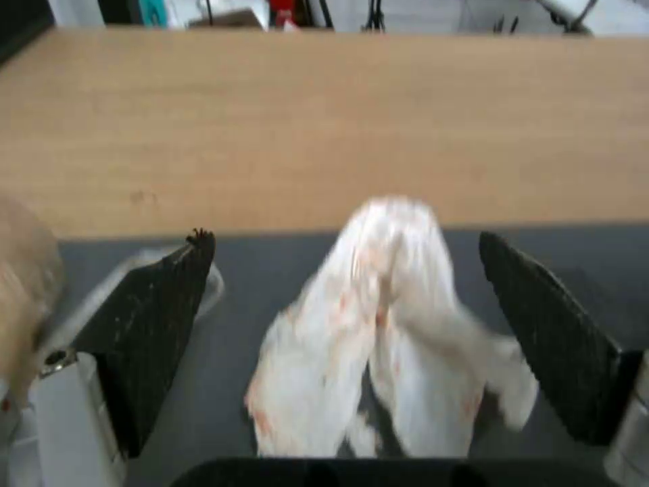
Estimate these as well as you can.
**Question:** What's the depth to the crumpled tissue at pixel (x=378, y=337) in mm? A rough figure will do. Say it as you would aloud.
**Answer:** one hundred twenty-four millimetres

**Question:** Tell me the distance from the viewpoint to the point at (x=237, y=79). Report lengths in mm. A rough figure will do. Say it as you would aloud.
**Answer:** two hundred seventy-six millimetres

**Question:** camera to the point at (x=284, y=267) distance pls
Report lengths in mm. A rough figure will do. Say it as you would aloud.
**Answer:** one hundred fifty-eight millimetres

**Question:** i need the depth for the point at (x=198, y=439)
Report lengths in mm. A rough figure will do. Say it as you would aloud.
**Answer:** one hundred thirteen millimetres

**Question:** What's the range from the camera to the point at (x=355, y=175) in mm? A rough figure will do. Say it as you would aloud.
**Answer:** two hundred four millimetres

